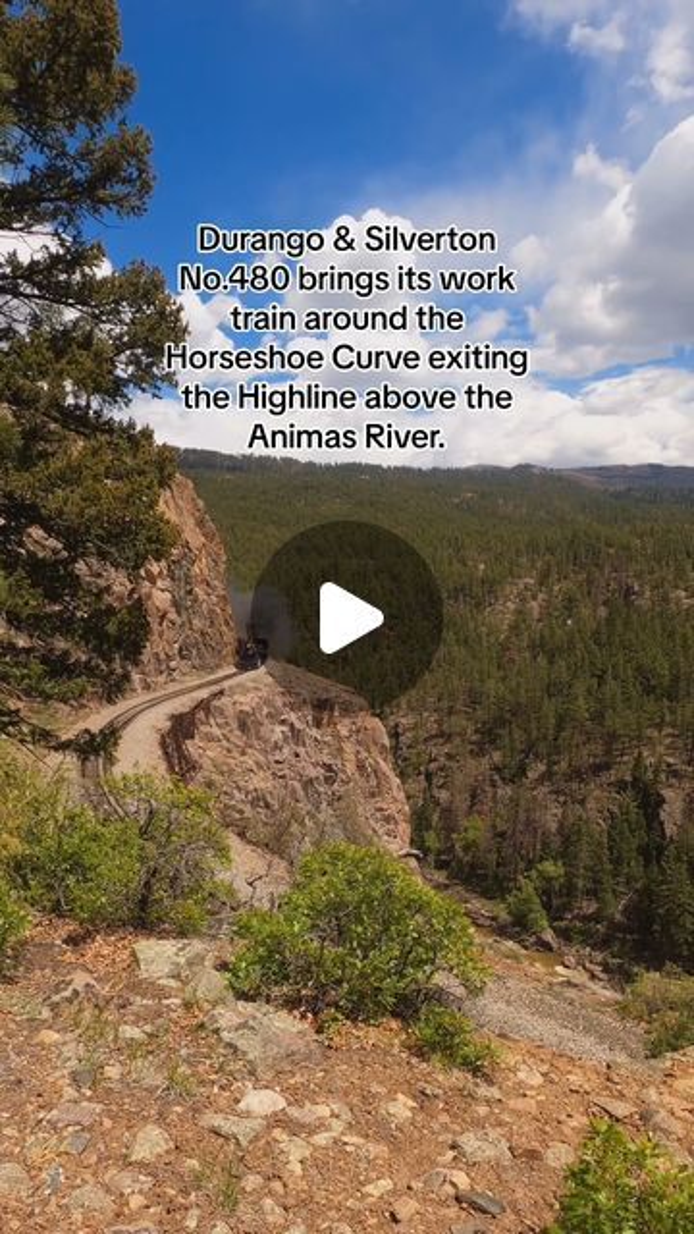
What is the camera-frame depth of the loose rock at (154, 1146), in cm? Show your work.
Edges: (130, 1147), (174, 1147)
True size across the view ≈ 27.9 cm
Size in the image = 174 - 130 = 44 px
Focal length ≈ 810 px
Depth = focal length · true size / size in the image = 810 · 27.9 / 44 = 513.6 cm
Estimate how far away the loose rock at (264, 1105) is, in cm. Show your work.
Edges: (237, 1105), (286, 1105)
True size across the view ≈ 34.0 cm
Size in the image = 286 - 237 = 49 px
Depth = focal length · true size / size in the image = 810 · 34.0 / 49 = 562.0 cm
